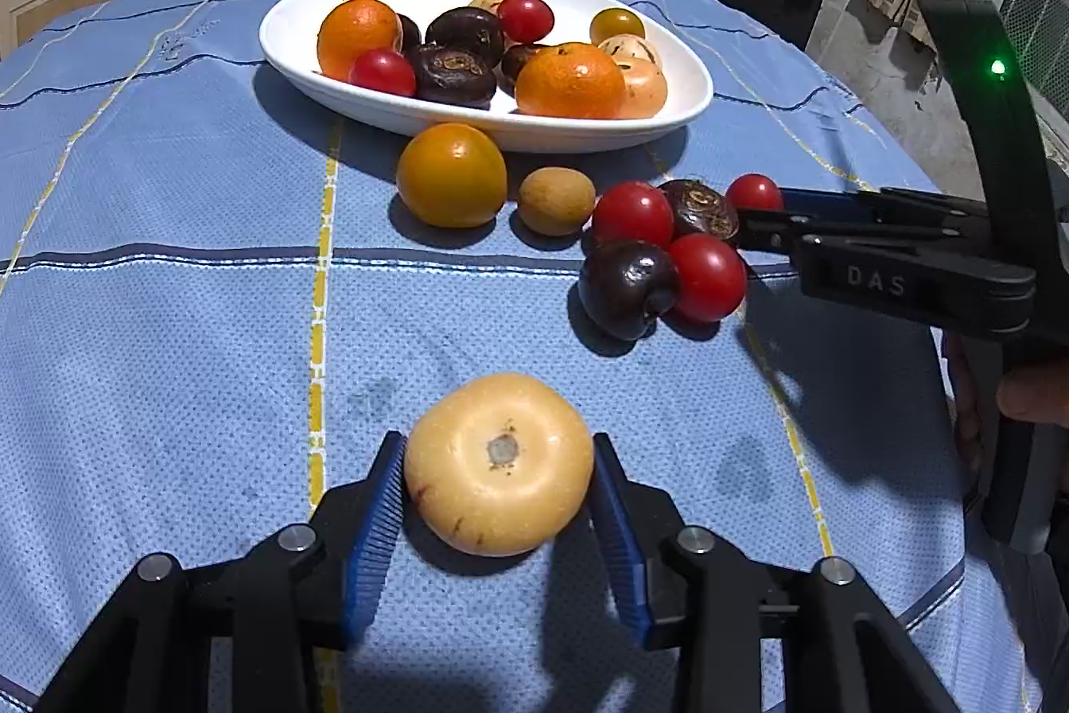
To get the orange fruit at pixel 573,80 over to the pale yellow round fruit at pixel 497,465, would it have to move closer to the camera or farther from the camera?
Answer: closer
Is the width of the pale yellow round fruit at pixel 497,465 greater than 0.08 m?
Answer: nope
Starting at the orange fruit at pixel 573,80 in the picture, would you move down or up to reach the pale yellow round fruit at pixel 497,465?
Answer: down
